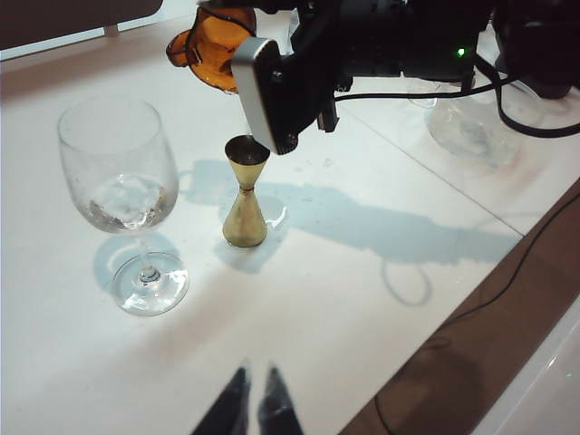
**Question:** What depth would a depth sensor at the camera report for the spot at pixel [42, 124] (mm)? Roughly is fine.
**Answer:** Roughly 553 millimeters

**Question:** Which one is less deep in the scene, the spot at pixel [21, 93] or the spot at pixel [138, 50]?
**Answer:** The spot at pixel [21, 93]

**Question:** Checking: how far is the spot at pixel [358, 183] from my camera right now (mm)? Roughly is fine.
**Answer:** Roughly 560 millimeters

